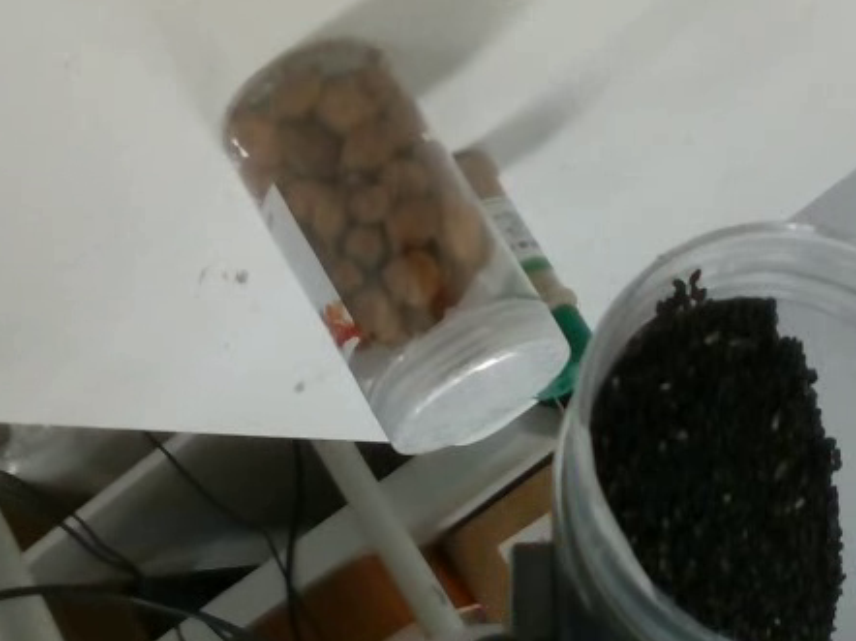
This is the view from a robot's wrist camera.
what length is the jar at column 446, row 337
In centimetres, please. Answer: 13.5 cm
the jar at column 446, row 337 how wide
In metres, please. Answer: 0.061 m
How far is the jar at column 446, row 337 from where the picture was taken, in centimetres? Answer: 34.5 cm
